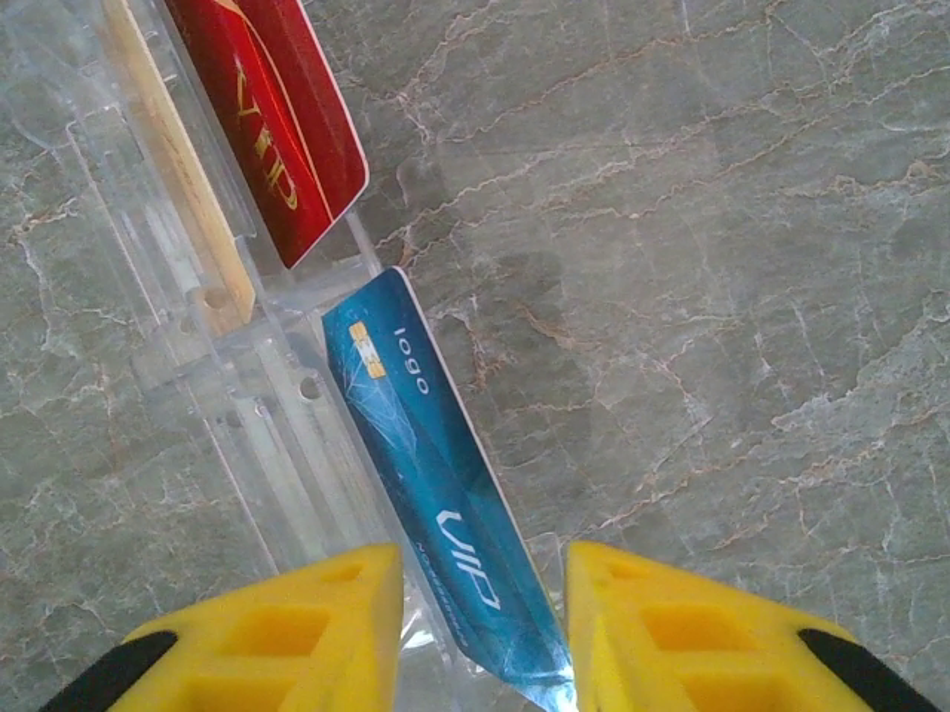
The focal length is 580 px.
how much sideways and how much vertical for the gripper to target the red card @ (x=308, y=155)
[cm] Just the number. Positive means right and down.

(-2.9, -6.0)

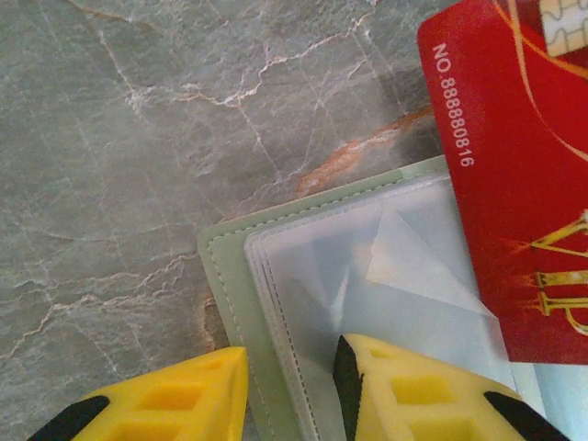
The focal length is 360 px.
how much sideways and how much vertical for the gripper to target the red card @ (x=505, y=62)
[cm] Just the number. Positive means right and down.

(+4.2, -6.9)

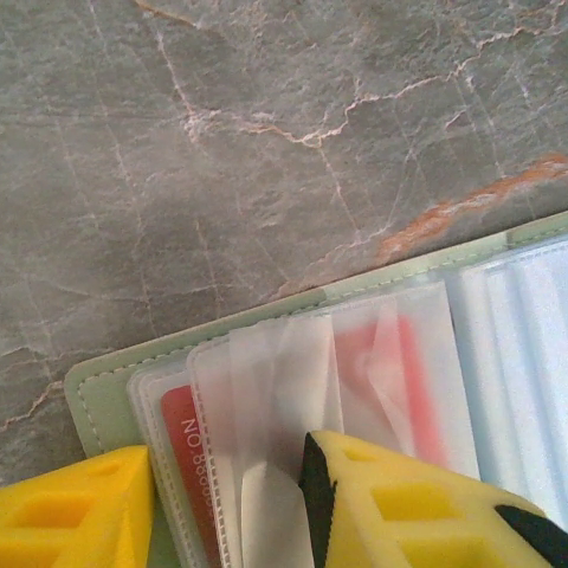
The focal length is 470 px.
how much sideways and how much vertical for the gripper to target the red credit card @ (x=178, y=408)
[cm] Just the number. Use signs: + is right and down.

(-1.1, -0.7)

